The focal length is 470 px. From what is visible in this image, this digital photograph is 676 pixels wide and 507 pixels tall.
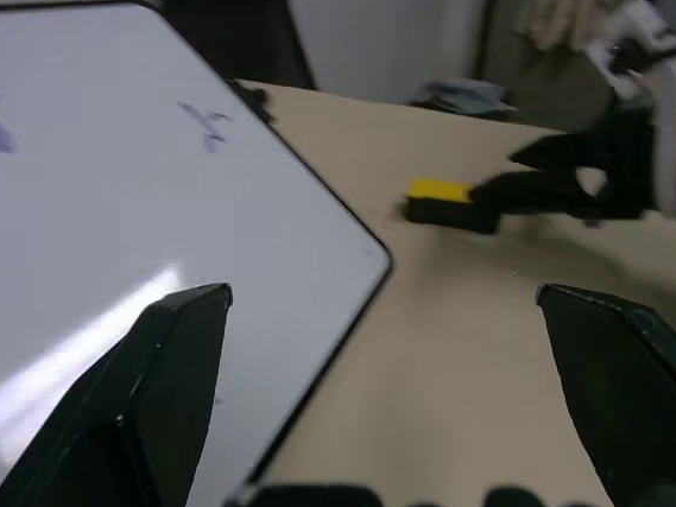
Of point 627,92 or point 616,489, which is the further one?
point 627,92

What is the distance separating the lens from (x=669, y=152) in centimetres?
23.8

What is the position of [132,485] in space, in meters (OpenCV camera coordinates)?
(-0.028, 0.031, 0.063)

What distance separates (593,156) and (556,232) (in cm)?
6.7

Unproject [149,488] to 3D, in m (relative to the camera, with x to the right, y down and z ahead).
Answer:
(-0.026, 0.032, 0.064)

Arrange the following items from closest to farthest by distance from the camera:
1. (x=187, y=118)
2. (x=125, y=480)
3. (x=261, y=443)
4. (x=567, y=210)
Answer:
(x=125, y=480) < (x=261, y=443) < (x=187, y=118) < (x=567, y=210)

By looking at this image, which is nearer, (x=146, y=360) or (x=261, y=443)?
(x=146, y=360)

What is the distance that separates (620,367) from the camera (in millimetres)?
73

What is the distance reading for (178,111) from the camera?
0.21 m

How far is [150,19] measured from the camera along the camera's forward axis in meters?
0.23

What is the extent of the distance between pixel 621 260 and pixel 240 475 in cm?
27.2

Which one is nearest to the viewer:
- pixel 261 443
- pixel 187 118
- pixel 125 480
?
pixel 125 480

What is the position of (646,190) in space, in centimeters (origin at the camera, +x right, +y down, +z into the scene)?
(17.0, -3.5, 25.2)

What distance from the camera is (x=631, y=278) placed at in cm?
28.0

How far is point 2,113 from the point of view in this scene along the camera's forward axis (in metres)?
0.16

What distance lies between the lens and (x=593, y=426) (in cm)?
8.0

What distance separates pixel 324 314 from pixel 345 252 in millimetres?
41

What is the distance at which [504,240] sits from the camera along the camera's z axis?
31.2 cm

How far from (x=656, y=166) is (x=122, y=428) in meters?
0.28

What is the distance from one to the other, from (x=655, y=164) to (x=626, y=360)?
0.22m

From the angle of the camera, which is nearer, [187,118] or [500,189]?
[187,118]

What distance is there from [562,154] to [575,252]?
64 mm

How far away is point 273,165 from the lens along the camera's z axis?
225 millimetres
